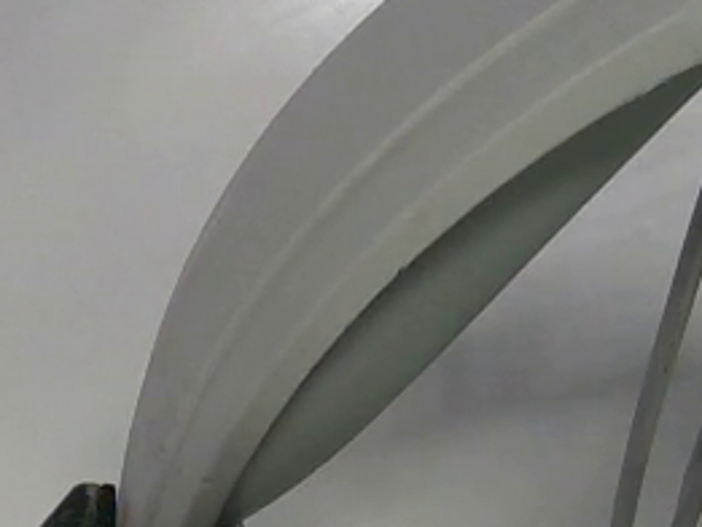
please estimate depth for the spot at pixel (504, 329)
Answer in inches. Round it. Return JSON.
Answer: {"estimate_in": 11}
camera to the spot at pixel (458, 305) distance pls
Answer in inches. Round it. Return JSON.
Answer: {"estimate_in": 4}
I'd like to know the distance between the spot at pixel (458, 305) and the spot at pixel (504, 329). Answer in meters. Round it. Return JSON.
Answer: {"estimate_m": 0.17}
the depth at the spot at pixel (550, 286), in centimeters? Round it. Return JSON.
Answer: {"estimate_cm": 28}
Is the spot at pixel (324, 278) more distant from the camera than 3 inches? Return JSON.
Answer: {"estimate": true}
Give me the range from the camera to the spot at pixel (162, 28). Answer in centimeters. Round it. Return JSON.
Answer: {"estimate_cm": 28}
